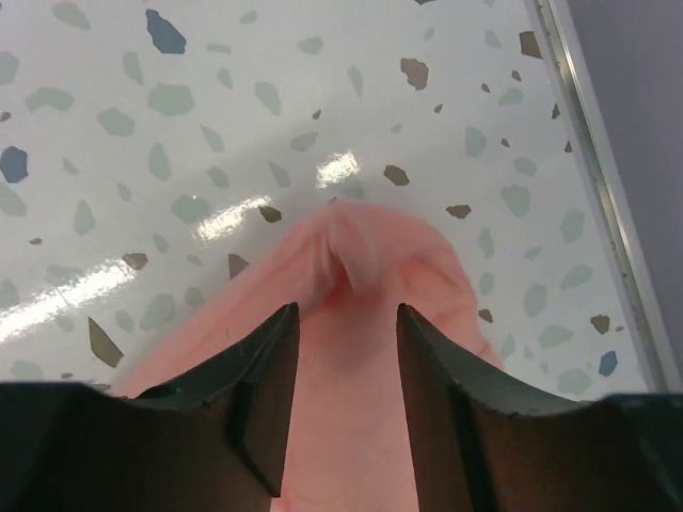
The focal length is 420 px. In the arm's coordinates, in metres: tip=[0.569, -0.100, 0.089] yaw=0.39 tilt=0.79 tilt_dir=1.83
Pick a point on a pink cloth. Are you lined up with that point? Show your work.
Pink cloth: at (356, 260)
Where the gripper would land if lowered straight down: (333, 290)
Gap right in the image ~ 0.011 m
Gap up in the image ~ 0.015 m
Image right, in the arm's axes = (cos(yaw), sin(yaw)) = (cos(0.39), sin(0.39)) = (0.925, 0.380)
Image up, in the arm's axes = (-sin(yaw), cos(yaw)) = (-0.380, 0.925)
Move = gap right * image right + gap up * image up = 0.011 * (0.925, 0.380) + 0.015 * (-0.380, 0.925) = (0.004, 0.018) m
Goal = tip + move = (0.569, -0.100) + (0.004, 0.018) = (0.573, -0.082) m
Distance to move = sqrt(0.004**2 + 0.018**2) = 0.018 m
Lined up (within 0.02 m)? 0.018 < 0.02, so yes
